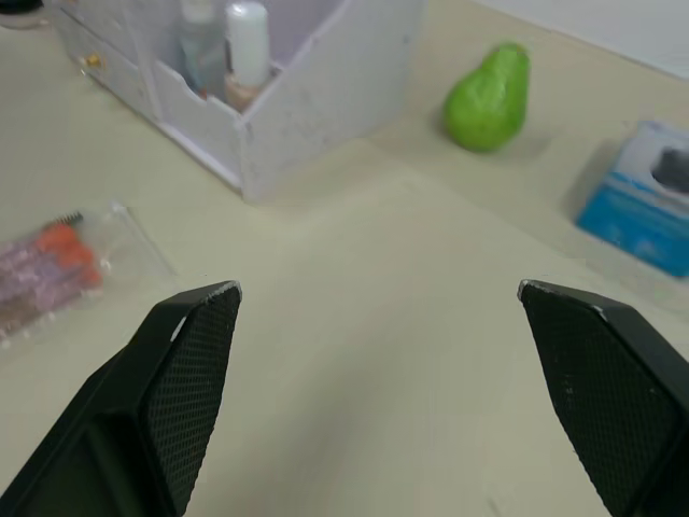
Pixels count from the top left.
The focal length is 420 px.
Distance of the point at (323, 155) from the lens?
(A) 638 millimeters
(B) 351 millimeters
B
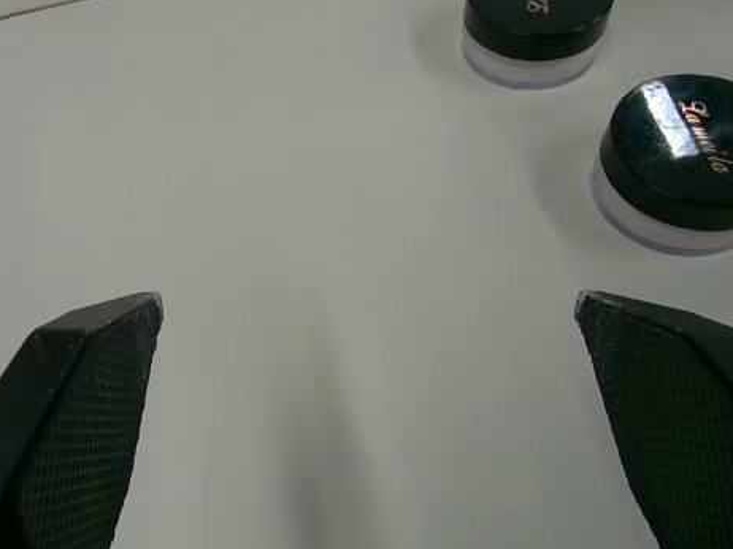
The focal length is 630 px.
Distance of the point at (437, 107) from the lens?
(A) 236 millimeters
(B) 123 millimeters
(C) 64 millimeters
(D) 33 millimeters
A
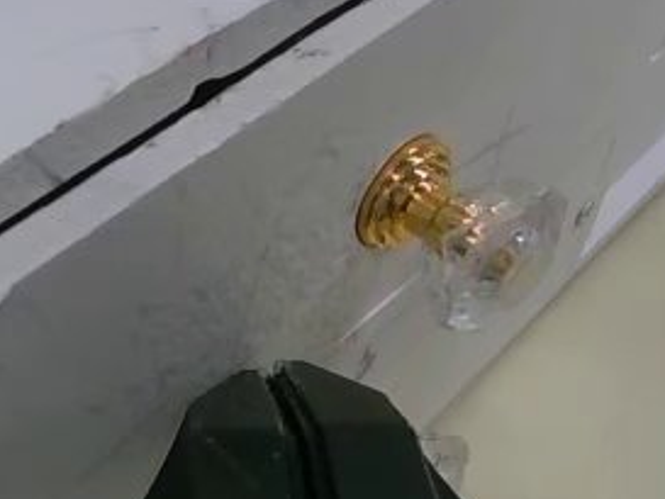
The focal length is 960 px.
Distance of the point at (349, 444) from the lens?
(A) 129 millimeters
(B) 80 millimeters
B
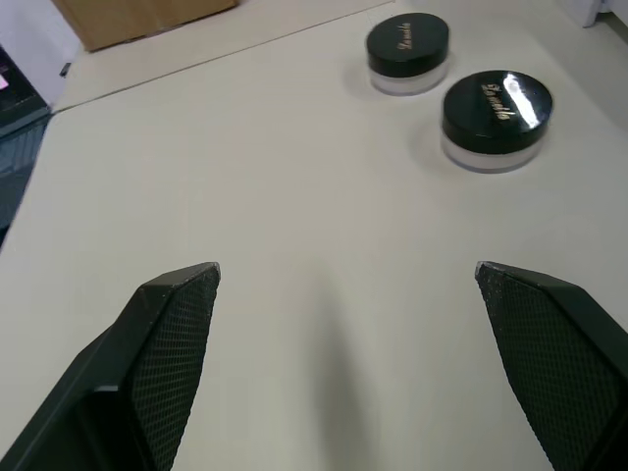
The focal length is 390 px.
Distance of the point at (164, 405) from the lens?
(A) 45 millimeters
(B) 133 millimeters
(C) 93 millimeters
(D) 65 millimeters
D
